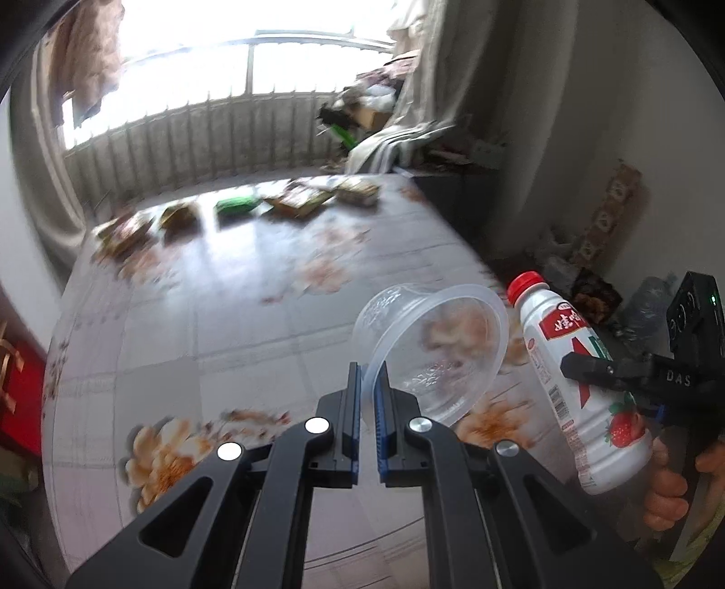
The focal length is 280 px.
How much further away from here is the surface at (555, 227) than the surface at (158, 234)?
About 1009 mm.
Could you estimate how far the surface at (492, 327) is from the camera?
About 140 mm.
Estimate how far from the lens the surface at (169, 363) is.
About 221 mm.
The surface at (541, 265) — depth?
About 1321 mm.
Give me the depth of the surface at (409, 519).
About 160 mm.
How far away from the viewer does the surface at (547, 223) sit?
About 1337 mm.
